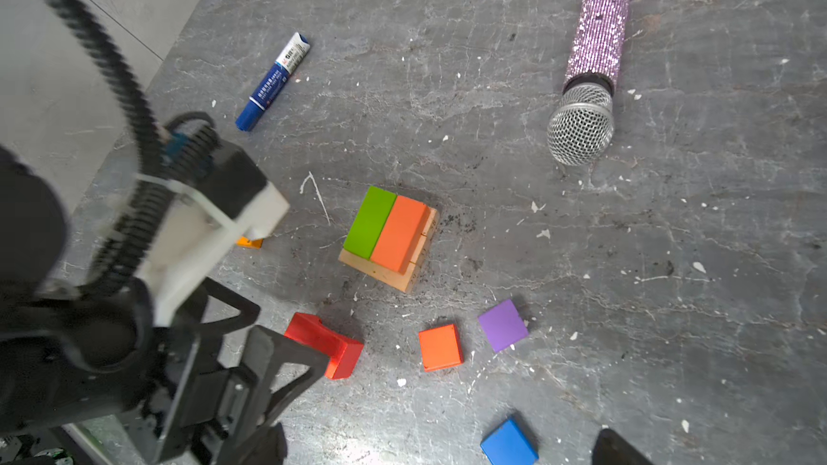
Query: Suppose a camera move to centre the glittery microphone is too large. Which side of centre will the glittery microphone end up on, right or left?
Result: Left
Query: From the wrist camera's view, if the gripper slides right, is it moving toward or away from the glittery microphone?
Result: Toward
